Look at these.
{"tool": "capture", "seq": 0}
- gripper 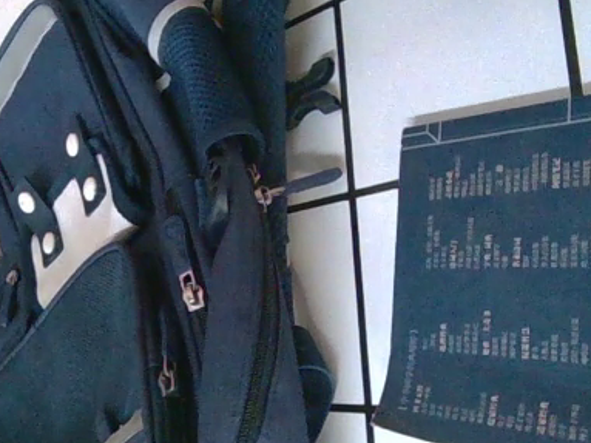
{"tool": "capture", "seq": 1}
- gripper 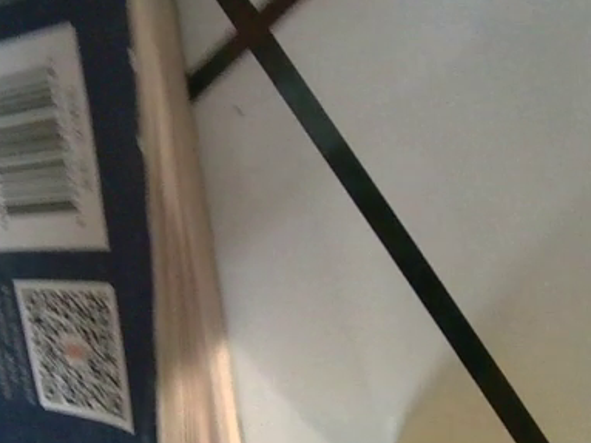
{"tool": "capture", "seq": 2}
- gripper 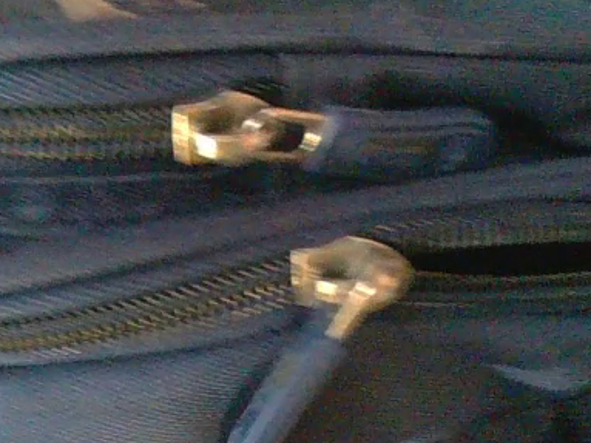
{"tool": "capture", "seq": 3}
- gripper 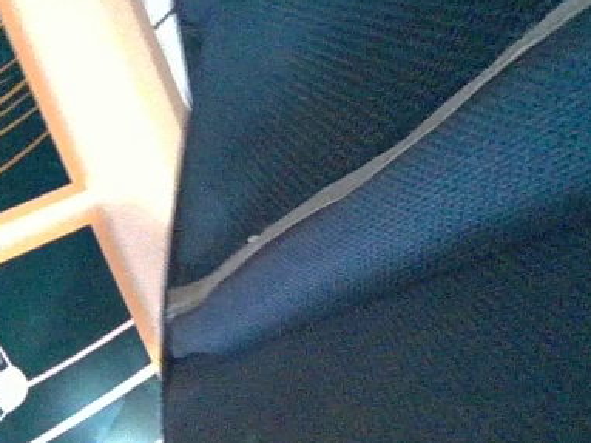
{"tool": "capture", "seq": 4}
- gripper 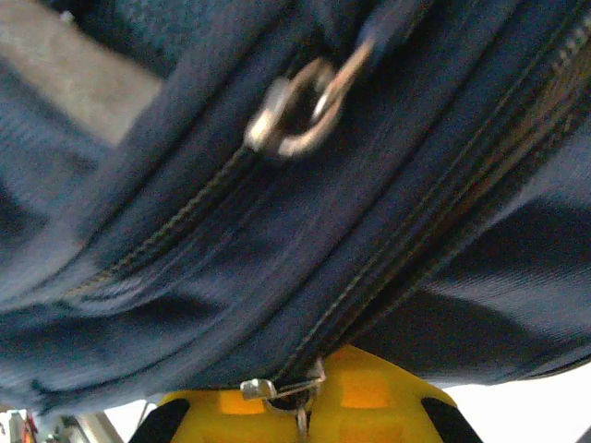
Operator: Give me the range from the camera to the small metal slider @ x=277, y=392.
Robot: 67 millimeters.
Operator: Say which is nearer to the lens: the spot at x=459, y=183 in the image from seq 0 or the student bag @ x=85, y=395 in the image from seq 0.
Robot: The spot at x=459, y=183 in the image from seq 0.
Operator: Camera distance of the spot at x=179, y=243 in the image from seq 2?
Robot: 81 millimeters.
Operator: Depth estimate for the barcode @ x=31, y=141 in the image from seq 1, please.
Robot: 101 millimeters.
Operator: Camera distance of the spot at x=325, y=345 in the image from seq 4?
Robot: 79 millimeters.
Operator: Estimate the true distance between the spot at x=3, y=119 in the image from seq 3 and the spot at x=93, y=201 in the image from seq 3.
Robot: 110 millimeters.
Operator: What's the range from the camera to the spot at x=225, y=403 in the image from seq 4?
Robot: 62 millimeters.
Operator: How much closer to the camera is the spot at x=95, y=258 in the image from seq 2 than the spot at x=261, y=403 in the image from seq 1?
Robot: 22 millimeters.
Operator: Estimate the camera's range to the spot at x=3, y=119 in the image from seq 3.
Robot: 536 millimeters.
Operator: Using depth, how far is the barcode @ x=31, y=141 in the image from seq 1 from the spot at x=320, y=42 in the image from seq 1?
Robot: 52 millimeters.
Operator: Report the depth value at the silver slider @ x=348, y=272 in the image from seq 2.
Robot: 82 millimeters.
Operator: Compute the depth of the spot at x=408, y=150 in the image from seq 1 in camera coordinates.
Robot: 84 millimeters.
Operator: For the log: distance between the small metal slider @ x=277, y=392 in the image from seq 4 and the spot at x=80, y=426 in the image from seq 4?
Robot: 362 millimeters.
